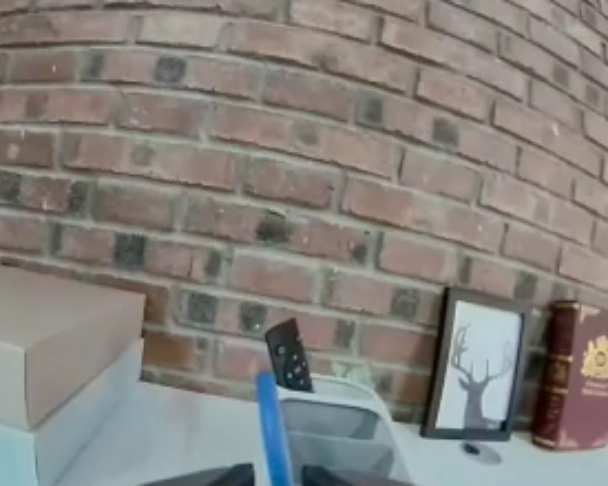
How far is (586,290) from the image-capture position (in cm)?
47.8

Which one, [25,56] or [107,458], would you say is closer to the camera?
[107,458]

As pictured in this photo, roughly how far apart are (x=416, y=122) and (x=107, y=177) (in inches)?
15.98

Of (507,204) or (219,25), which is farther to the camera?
(507,204)

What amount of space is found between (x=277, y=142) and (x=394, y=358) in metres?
0.325

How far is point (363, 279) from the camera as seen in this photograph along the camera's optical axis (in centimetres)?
42.7

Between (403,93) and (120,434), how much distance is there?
0.524 m

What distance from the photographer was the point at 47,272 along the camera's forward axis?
1.239 feet

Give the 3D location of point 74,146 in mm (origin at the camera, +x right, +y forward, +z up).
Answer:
(-296, 384, 136)

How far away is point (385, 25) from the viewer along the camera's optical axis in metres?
0.432

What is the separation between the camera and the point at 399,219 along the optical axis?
0.432 m

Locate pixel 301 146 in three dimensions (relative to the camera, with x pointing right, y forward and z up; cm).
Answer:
(-0.2, 41.8, 12.0)

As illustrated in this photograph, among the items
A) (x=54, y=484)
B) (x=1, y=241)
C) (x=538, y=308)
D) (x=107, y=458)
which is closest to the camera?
(x=54, y=484)

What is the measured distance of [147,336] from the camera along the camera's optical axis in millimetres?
393

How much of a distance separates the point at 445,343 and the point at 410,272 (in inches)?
4.16

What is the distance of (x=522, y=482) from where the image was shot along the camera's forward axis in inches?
11.61

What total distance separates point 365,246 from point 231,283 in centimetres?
17.8

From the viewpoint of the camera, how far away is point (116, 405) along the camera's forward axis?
0.989 ft

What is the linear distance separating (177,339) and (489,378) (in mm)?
436

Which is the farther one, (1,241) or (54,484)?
(1,241)

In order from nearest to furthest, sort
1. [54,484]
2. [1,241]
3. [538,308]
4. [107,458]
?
[54,484] < [107,458] < [1,241] < [538,308]

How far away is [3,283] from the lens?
274 mm

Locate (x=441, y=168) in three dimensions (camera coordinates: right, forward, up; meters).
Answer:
(0.184, 0.440, 0.103)
